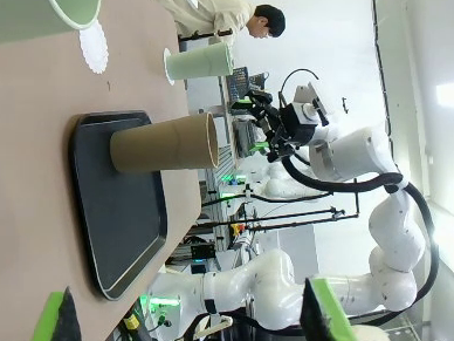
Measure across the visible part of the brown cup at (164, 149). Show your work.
Real span: about 6.9 cm
Endpoints: (160, 123), (167, 169)
Apparent span = sqrt((167 - 160)^2 + (169 - 123)^2) = 47 px
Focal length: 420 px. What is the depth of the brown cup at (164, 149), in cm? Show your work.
Distance = focal length * real span / apparent span = 420 * 6.9 / 47 = 61.7 cm
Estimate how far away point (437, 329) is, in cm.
340.6
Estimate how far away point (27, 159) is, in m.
0.43
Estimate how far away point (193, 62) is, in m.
1.06
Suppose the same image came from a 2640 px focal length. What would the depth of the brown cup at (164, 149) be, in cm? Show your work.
Distance = focal length * real span / apparent span = 2640 * 6.9 / 47 = 387.6 cm
